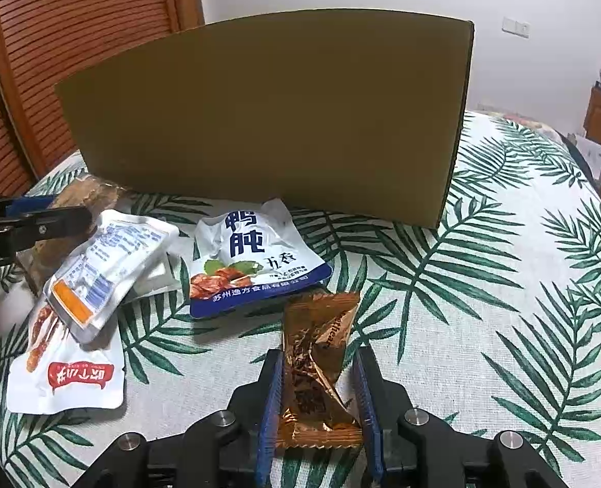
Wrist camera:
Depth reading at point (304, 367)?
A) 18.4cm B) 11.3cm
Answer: B
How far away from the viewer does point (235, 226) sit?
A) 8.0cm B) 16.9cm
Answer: B
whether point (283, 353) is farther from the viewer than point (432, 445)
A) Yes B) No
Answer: A
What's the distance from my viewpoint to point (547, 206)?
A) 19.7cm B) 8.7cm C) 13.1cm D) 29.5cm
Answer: A
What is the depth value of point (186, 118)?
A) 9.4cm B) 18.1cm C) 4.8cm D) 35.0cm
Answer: B
